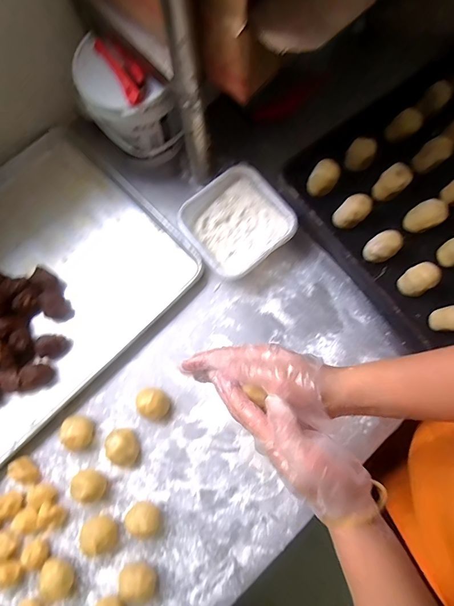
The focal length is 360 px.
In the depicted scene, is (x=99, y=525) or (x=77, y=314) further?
(x=77, y=314)

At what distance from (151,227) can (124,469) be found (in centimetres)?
40.9

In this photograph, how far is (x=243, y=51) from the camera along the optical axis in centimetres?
38.7

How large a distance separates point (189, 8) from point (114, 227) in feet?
1.227

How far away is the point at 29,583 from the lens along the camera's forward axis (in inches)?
20.58

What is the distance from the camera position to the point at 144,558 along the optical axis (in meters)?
0.528

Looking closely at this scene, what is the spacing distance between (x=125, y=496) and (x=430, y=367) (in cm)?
47.0

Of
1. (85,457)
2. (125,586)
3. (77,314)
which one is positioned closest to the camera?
(125,586)

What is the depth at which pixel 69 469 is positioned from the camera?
559 millimetres

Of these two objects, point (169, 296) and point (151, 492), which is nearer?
point (151, 492)

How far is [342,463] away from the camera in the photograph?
1.058 ft

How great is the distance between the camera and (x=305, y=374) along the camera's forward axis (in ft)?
1.131

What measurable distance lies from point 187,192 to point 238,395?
44.4 centimetres

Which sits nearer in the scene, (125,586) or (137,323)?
(125,586)

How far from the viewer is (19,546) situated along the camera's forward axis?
521 mm

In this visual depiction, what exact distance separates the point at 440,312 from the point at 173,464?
18.16 inches

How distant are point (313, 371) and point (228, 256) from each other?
0.310 meters

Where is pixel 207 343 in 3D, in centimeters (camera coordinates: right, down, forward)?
(-3.3, 6.8, 59.8)

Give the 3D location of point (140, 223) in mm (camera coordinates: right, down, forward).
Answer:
(-158, -145, 660)

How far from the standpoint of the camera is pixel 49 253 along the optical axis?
2.104 ft

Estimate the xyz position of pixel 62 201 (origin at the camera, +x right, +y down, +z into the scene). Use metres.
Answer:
(-0.304, -0.188, 0.666)

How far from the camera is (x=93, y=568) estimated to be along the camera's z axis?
52.6 centimetres

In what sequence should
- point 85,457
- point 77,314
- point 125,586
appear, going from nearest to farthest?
point 125,586
point 85,457
point 77,314
